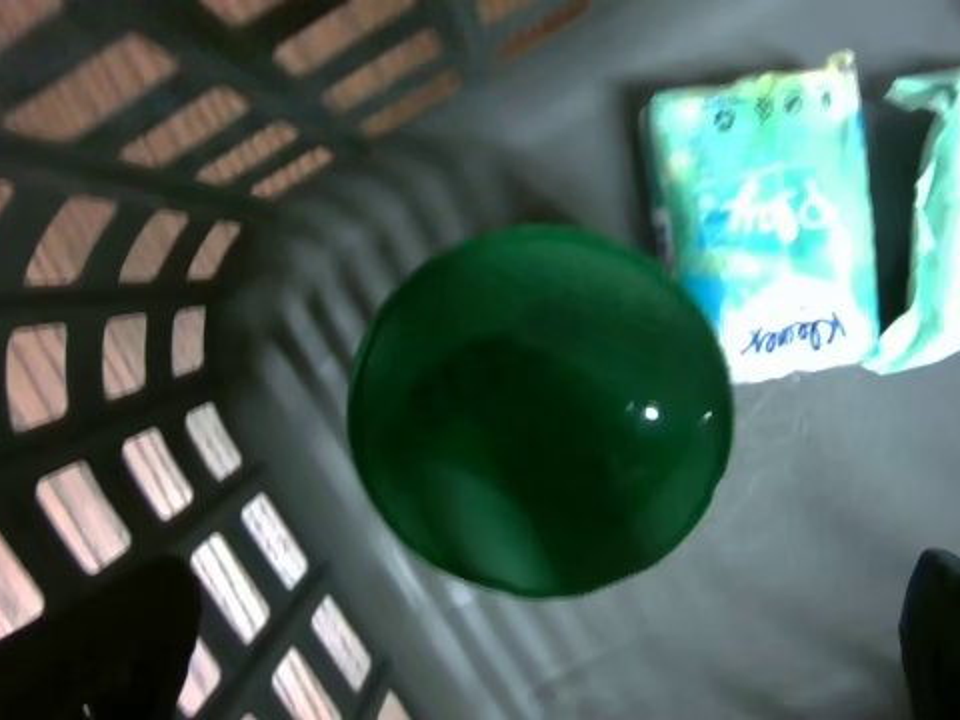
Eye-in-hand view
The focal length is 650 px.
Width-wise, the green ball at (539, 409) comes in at 2.5 inches.
